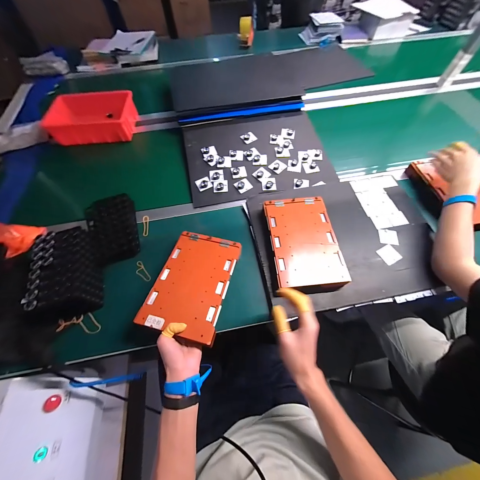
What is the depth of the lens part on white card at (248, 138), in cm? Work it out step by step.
Endpoints: (242, 141), (254, 134)
True size ~ 5.0 cm
Size in the image = sqrt((254 - 242)**2 + (141 - 134)**2) = 14 px
Focal length ~ 200 px
Depth = focal length * true size / size in the image = 200 * 5.0 / 14 = 71.4 cm
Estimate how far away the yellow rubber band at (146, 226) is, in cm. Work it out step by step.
Endpoints: (145, 215), (145, 236)
True size ~ 6.7 cm
Size in the image = 236 - 215 = 21 px
Depth = focal length * true size / size in the image = 200 * 6.7 / 21 = 63.8 cm
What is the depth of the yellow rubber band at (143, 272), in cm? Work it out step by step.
Endpoints: (136, 261), (148, 281)
True size ~ 6.5 cm
Size in the image = sqrt((148 - 136)**2 + (281 - 261)**2) = 23 px
Depth = focal length * true size / size in the image = 200 * 6.5 / 23 = 56.5 cm
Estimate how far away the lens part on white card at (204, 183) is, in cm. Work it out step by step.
Endpoints: (196, 187), (210, 181)
True size ~ 5.0 cm
Size in the image = sqrt((210 - 196)**2 + (187 - 181)**2) = 15 px
Depth = focal length * true size / size in the image = 200 * 5.0 / 15 = 66.7 cm
